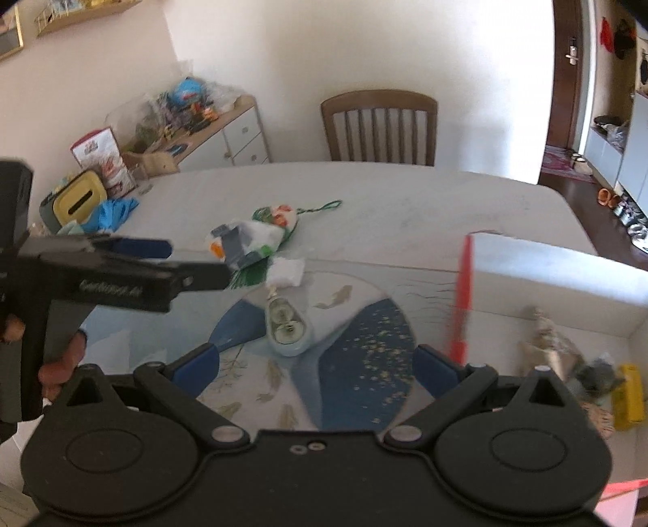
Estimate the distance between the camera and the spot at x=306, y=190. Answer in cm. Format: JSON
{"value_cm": 56.2}
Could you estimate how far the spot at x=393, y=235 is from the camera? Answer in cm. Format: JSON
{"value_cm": 43.5}
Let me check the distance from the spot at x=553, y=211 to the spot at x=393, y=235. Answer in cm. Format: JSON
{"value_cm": 32.4}
